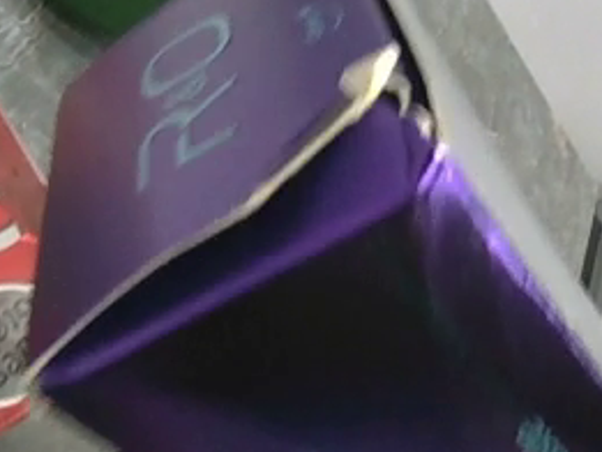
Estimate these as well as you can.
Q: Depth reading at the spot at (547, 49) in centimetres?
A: 66.6
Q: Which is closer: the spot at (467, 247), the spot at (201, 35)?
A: spot at (467, 247)
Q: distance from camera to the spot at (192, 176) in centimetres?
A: 7.7
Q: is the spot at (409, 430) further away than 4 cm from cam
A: yes
